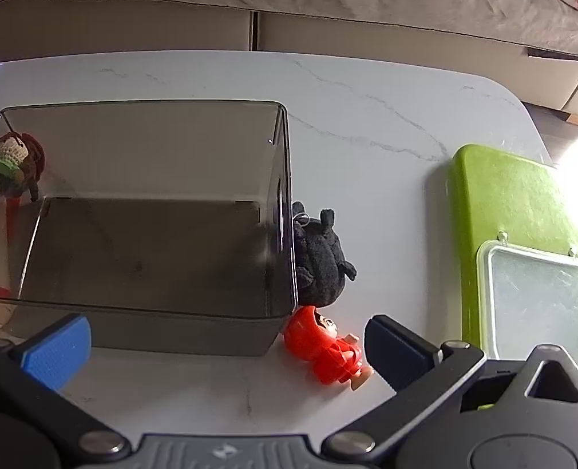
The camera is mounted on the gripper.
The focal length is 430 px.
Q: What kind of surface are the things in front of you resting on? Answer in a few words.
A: A white marble-patterned tabletop
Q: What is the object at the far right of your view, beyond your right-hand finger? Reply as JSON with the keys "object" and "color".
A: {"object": "flat board or tray with a translucent panel", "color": "green"}
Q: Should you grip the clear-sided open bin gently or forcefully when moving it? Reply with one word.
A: Gently
Q: How far from the point located at x=325, y=340 is the white marble table located at x=368, y=119?
A: 349 mm
